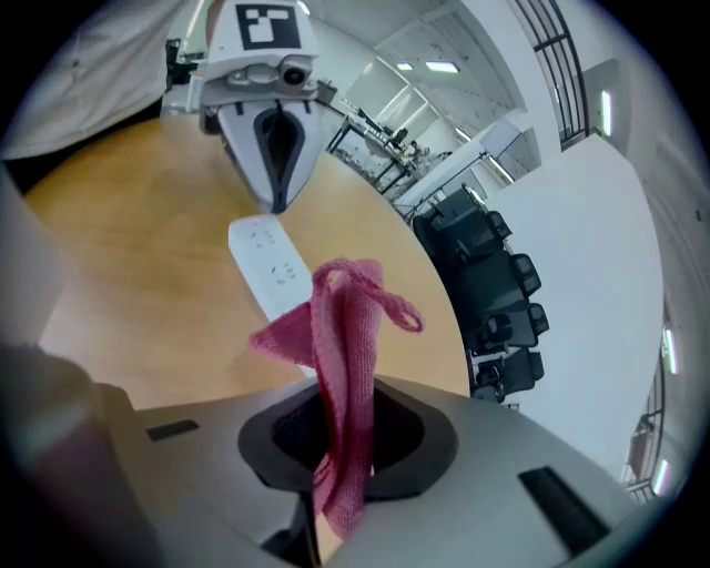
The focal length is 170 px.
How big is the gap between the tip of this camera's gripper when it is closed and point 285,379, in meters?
0.08

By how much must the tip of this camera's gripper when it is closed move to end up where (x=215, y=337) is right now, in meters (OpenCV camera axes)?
(-0.118, -0.009, 0.020)

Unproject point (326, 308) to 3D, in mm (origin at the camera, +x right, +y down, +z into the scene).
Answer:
(-14, 11, 96)

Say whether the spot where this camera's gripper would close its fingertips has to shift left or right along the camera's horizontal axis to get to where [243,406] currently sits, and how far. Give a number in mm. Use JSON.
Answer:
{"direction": "left", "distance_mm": 41}

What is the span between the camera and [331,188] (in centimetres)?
31.5

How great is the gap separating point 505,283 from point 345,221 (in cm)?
148.7

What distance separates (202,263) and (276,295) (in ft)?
0.29

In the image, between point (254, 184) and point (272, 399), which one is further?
point (254, 184)

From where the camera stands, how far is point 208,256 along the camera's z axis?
0.467 feet

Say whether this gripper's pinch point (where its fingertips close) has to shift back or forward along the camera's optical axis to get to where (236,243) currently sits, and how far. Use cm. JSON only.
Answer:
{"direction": "forward", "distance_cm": 4.3}

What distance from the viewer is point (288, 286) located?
16.2 cm

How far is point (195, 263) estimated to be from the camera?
133 millimetres

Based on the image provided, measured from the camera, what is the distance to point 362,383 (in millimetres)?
82

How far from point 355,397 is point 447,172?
2766 mm

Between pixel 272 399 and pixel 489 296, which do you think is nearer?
pixel 272 399

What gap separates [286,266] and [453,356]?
0.41 m

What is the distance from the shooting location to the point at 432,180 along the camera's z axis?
2.03 metres

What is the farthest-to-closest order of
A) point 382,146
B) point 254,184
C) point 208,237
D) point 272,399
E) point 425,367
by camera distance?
1. point 382,146
2. point 425,367
3. point 208,237
4. point 254,184
5. point 272,399

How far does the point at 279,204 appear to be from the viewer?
4.82 inches

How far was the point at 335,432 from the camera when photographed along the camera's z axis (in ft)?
0.25

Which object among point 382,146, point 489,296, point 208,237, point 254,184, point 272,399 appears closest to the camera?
point 272,399

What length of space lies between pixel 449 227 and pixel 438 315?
1.84m

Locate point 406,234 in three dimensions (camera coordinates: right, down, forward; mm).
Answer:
(150, -151, 433)

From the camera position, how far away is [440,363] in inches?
12.54

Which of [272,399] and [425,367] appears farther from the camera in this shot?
[425,367]

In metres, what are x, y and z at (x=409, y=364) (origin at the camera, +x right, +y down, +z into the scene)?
(0.099, 0.126, 0.262)

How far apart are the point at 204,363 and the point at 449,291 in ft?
5.17
